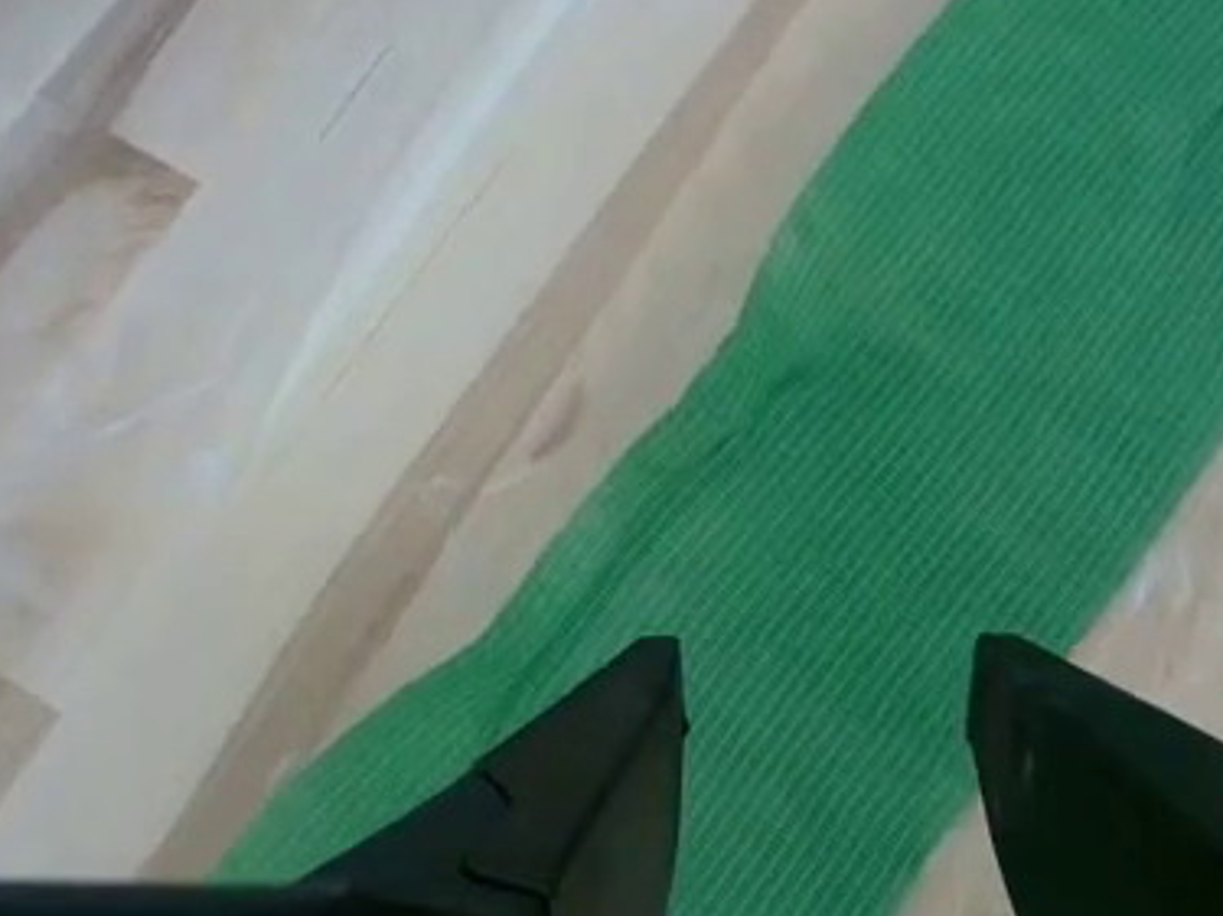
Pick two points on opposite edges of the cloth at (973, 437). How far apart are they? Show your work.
Real size: about 9.5 cm
Opposite edges: (755, 283), (1141, 556)
Size in the image = sqrt((1141 - 755)^2 + (556 - 283)^2) = 473 px
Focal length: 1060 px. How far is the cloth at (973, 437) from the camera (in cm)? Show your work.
Distance = focal length * real size / size in the image = 1060 * 9.5 / 473 = 21.3 cm
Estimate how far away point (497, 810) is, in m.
0.07
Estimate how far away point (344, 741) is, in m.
0.19
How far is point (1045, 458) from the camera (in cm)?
21.2
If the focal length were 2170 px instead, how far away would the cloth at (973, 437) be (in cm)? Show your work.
Distance = focal length * real size / size in the image = 2170 * 9.5 / 473 = 43.6 cm
